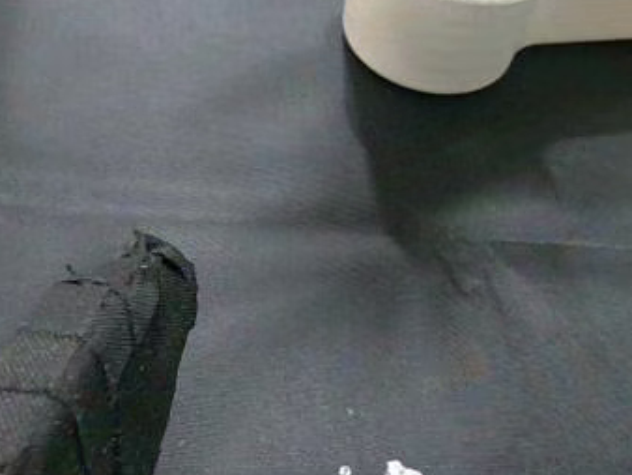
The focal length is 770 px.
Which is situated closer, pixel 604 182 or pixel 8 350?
pixel 8 350

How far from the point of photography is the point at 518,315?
174 mm

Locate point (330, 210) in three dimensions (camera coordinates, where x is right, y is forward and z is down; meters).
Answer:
(0.004, 0.184, -0.007)

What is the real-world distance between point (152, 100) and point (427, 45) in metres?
0.07

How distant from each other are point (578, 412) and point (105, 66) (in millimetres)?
146

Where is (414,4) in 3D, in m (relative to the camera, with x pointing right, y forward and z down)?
(0.024, 0.180, -0.057)

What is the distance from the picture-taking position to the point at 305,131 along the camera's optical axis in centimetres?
19.7

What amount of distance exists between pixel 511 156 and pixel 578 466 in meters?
0.09

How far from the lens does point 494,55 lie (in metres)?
0.20

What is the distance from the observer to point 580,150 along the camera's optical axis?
0.21 meters

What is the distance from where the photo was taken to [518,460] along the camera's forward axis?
0.15m

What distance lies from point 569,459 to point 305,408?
0.06m

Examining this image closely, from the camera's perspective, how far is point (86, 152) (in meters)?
0.18

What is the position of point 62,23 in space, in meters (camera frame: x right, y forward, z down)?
(-0.069, 0.210, -0.059)

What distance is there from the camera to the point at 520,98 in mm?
216

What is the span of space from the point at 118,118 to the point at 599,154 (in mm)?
131

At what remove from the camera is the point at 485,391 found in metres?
0.16

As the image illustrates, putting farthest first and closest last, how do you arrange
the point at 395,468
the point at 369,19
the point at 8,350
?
the point at 369,19 > the point at 395,468 > the point at 8,350

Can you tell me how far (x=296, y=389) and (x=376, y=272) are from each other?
35 mm

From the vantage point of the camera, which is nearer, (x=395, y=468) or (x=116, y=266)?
(x=116, y=266)

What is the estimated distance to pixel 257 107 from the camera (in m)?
0.20

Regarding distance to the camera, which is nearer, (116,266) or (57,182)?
(116,266)

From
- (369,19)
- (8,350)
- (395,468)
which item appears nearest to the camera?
(8,350)
